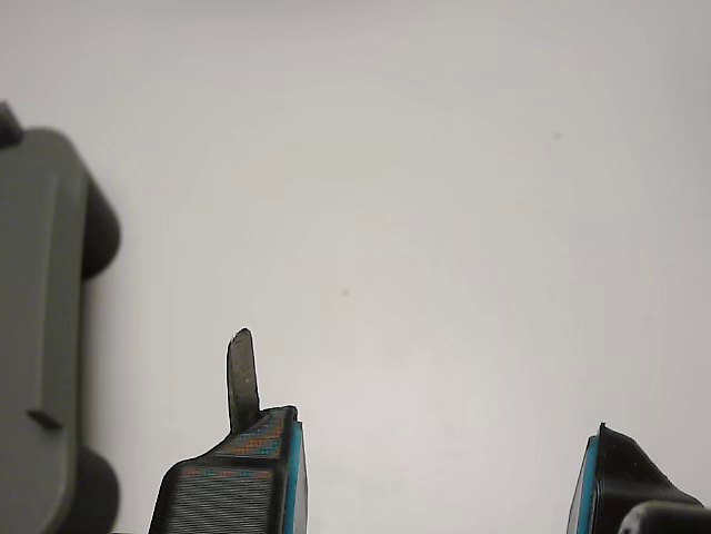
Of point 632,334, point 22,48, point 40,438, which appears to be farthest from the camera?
point 22,48

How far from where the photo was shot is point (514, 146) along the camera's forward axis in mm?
336

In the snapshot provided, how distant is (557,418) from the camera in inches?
11.08

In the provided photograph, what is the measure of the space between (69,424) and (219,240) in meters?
0.117

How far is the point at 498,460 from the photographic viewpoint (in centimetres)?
27.6

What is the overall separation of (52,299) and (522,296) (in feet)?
0.594

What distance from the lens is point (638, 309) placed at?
0.298 m

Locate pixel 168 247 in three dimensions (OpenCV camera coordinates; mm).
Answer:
(-87, -16, 324)

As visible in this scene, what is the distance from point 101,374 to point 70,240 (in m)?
0.064

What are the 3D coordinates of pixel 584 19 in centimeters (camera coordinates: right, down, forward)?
(11.6, -14.1, 37.0)

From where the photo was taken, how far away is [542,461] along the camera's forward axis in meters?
0.275

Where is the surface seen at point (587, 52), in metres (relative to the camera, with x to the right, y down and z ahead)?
(0.112, -0.118, 0.359)

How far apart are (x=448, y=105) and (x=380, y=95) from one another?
32 millimetres

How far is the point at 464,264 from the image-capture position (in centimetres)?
31.2

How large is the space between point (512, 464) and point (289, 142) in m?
0.173

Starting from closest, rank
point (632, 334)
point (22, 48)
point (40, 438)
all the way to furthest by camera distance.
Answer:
point (40, 438) < point (632, 334) < point (22, 48)

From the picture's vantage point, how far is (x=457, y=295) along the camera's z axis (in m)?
0.306

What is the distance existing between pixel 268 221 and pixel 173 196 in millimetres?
48

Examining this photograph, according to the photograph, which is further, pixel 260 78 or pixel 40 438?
pixel 260 78

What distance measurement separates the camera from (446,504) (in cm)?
27.0

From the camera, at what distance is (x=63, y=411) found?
233 millimetres
